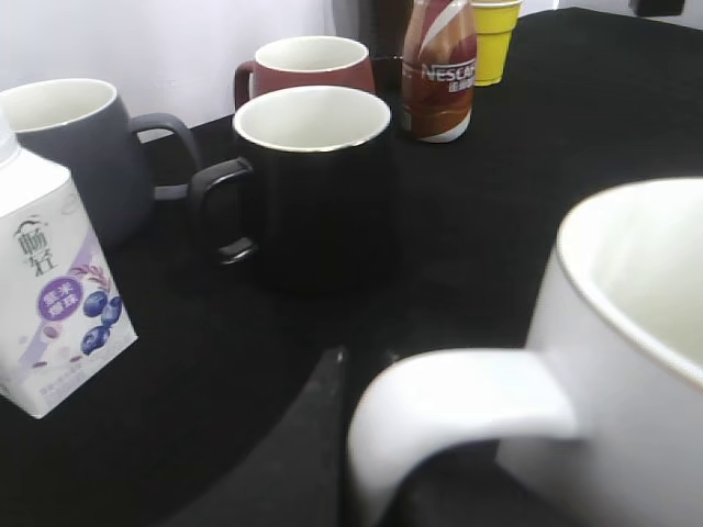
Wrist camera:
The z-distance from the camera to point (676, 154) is 0.394 meters.
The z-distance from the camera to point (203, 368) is 0.242 meters.
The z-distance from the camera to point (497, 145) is 0.413 meters.
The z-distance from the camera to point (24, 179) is 0.197 meters.
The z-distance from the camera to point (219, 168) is 0.247 meters.
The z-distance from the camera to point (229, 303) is 0.277 meters.
